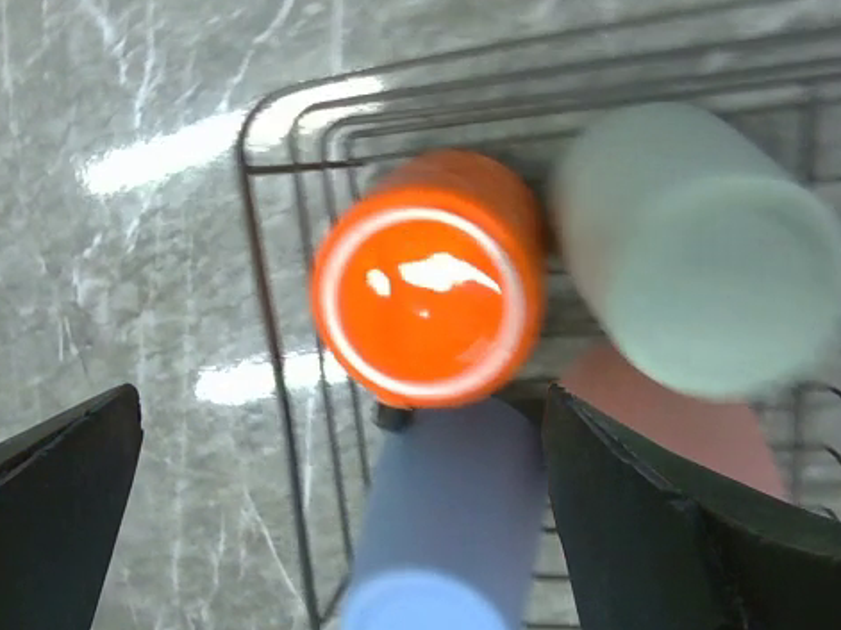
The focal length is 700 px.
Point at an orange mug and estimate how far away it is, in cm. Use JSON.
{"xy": [429, 300], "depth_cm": 24.7}
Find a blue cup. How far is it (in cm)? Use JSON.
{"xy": [457, 500], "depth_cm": 26.3}
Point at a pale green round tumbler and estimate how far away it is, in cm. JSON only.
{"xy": [715, 270], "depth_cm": 17.7}
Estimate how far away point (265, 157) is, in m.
0.358
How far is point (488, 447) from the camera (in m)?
0.300
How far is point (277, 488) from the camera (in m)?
0.415
